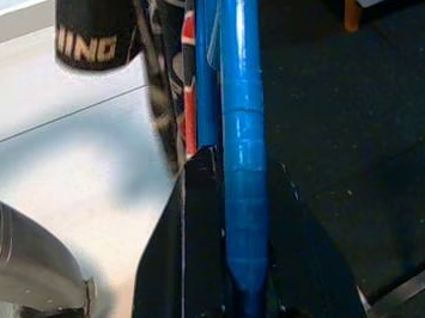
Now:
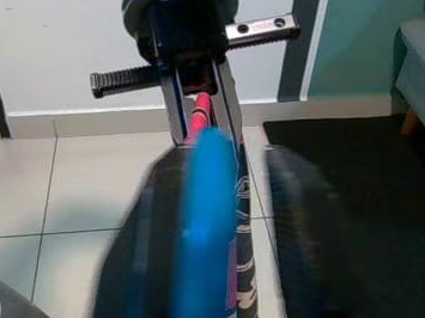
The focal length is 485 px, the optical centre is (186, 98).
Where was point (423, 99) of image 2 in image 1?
out of view
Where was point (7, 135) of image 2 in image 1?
out of view
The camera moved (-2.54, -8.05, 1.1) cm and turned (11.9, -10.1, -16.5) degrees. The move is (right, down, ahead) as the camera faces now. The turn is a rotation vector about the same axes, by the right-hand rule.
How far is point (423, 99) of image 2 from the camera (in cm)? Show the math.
Match in image 1: out of view, so can't triangulate
Depth ~ 121.4 cm
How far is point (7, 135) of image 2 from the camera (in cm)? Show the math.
Match in image 1: out of view, so can't triangulate
Depth ~ 143.4 cm
